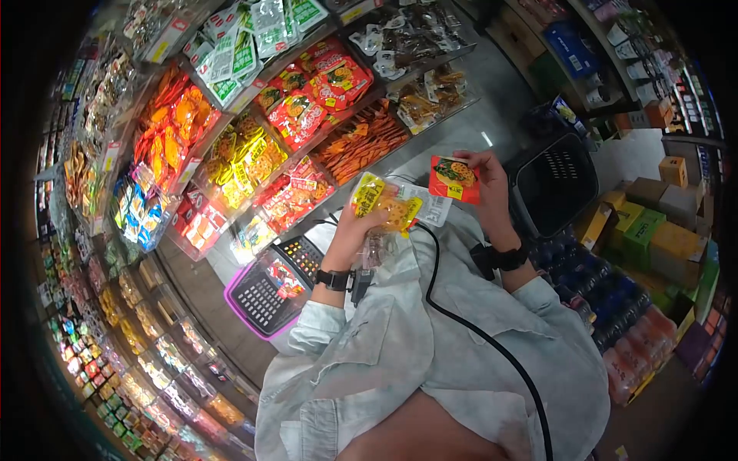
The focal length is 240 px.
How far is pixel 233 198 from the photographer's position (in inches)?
26.11

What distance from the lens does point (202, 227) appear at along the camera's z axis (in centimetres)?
71.4

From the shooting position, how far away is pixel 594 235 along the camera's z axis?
3.038ft

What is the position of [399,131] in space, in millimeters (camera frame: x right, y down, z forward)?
(75, -343, 717)

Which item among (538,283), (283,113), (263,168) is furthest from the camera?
(263,168)

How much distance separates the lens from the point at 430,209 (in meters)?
0.396

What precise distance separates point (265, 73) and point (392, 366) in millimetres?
589

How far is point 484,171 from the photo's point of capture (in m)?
0.354

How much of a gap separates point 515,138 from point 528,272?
1.197 metres

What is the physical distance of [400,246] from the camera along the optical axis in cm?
48.0

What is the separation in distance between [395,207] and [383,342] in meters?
0.212

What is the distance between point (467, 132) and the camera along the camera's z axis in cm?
123.2

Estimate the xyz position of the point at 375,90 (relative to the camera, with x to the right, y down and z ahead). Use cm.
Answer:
(-0.4, -36.6, 51.7)

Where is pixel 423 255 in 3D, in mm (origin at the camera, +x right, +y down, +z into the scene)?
(88, 36, 441)

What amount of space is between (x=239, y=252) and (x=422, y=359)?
37.35 inches

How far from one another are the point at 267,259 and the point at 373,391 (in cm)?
158.4

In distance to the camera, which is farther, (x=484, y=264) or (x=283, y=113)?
(x=283, y=113)

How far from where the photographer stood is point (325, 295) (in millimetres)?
408

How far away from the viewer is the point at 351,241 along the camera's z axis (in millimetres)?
394

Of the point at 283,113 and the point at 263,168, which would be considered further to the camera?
the point at 263,168

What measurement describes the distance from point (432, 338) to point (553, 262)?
1248 mm

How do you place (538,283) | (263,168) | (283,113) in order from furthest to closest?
(263,168) > (283,113) > (538,283)

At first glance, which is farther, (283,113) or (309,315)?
(283,113)
